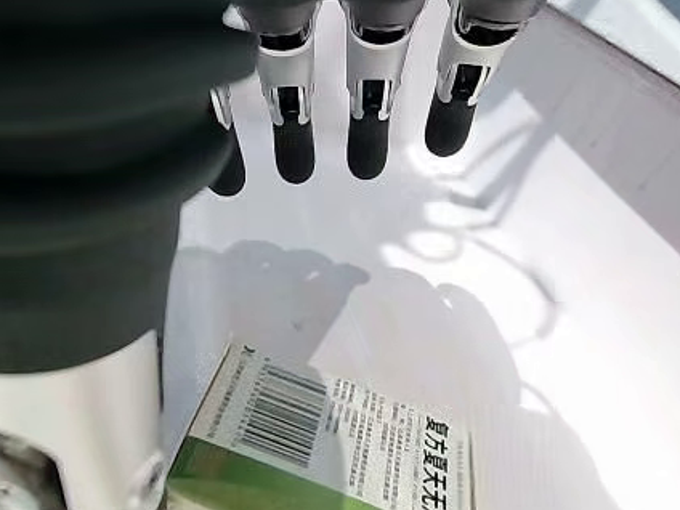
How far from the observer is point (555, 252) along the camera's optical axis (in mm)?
243

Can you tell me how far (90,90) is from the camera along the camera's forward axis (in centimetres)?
4.1

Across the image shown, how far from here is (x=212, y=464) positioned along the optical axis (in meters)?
0.100

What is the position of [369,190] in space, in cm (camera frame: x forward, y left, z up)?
(28.0, -1.7, 3.6)

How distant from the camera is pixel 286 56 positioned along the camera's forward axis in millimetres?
105

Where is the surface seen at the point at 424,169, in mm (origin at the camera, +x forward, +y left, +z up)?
(313, -53, 54)

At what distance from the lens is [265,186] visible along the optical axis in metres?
0.251

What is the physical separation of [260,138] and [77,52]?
240mm

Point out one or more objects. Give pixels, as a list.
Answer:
- small green-and-white medicine box [334, 488]

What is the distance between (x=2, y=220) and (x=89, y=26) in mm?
18

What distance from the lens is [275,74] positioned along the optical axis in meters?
0.108

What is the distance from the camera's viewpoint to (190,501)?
97 millimetres

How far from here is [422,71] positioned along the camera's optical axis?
0.301m
